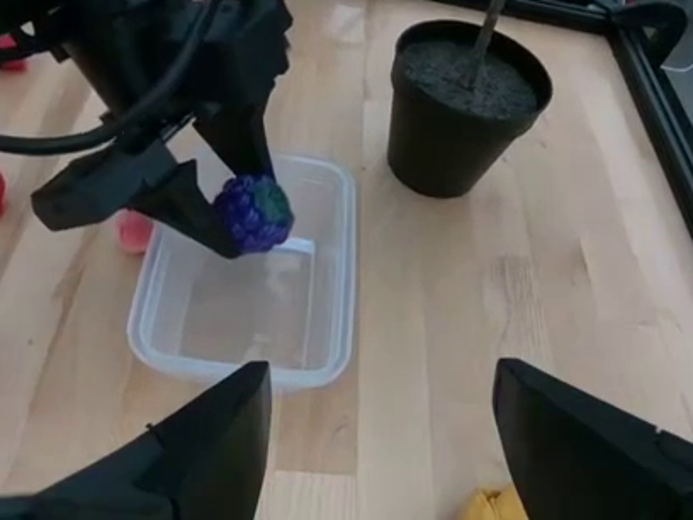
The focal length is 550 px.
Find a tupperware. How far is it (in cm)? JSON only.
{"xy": [294, 327], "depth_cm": 36.7}
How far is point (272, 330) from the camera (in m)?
0.363
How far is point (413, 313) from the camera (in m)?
0.390
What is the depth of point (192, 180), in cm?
29.1
